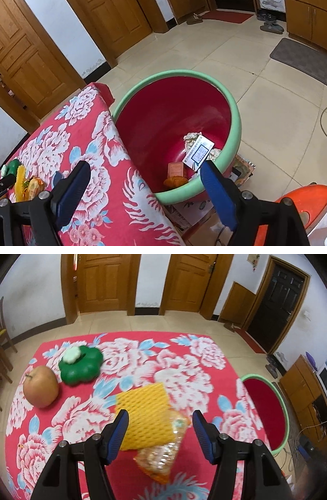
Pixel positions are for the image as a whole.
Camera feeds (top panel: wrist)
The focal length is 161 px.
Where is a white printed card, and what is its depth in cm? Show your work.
Position in the image: (198, 155)
Endpoints: (188, 167), (208, 139)
Apparent span = √((208 - 188)² + (167 - 139)²) = 34 px
Real span ≈ 9.0 cm
Depth = focal length · real span / apparent span = 161 · 9.0 / 34 = 42.6 cm
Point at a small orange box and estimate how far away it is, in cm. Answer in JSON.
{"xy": [175, 169], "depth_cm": 40.9}
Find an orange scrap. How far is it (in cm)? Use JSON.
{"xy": [174, 182], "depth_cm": 37.3}
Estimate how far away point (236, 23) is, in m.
1.44
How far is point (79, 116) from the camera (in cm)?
35.4
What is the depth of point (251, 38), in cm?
114.3
